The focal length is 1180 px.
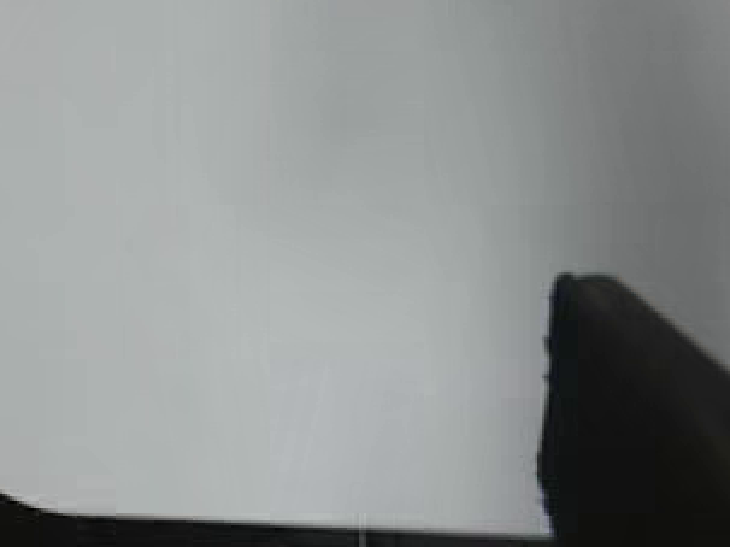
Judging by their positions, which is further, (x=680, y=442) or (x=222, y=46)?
(x=222, y=46)

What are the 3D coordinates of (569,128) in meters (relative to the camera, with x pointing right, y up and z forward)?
(0.053, 0.038, 0.310)

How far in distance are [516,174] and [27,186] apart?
0.430 ft

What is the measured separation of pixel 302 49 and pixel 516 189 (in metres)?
0.067

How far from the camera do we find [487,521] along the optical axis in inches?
12.82

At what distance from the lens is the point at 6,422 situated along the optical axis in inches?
12.76

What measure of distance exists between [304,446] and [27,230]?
0.095m

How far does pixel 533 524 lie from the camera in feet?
1.069

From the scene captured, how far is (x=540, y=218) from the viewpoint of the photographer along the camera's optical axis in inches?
12.33

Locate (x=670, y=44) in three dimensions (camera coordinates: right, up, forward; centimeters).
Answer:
(7.8, 5.9, 30.6)

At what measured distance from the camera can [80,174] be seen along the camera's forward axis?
31.4 centimetres

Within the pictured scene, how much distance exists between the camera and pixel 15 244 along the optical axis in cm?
31.7

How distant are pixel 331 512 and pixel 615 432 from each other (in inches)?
9.10

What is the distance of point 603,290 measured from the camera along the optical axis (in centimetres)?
11.7

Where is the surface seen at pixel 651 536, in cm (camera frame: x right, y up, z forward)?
(2.2, -2.0, 9.8)

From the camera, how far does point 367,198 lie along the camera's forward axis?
31.3 centimetres

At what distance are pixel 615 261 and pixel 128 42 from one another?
0.140 meters

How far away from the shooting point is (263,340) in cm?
32.0

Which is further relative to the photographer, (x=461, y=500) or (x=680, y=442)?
(x=461, y=500)

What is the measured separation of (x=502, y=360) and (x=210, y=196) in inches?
3.46
